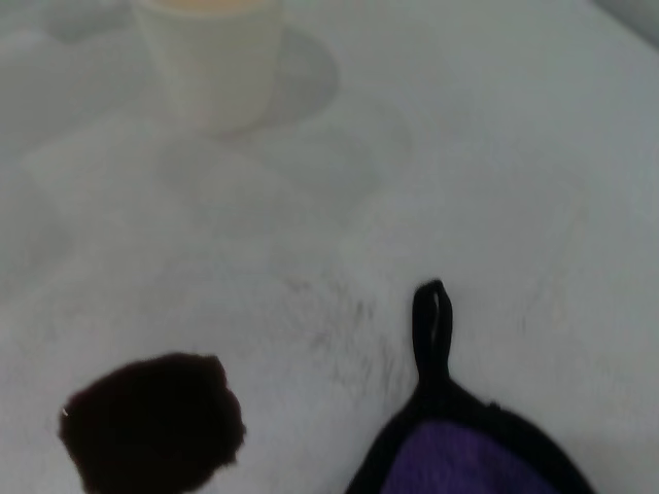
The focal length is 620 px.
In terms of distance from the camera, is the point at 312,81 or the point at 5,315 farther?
the point at 312,81

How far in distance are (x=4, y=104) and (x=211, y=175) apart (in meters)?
0.11

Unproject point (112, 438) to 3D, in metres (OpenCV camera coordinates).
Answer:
(-0.084, 0.072, 0.237)

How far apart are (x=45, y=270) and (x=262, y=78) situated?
0.13 meters

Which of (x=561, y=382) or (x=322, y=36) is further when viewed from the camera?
(x=322, y=36)

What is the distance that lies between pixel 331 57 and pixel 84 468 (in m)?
0.24

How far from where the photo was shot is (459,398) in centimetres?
25.3

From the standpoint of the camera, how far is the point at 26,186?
0.29m

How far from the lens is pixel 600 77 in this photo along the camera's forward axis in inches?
14.41

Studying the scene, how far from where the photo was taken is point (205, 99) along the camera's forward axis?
0.28 m

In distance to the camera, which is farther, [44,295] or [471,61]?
[471,61]

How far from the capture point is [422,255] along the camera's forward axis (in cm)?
29.1

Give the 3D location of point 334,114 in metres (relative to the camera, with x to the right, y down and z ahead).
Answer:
(-0.001, -0.071, 0.330)

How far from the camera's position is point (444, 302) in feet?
0.91

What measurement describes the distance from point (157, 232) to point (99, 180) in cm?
4.0

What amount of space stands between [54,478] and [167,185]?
5.27 inches

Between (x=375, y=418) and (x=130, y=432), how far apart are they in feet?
0.31

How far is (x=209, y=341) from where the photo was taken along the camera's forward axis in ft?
0.85

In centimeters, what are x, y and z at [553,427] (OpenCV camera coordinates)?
(8.8, 7.3, 25.6)

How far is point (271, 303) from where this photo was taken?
271 millimetres

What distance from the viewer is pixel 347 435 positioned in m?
0.25
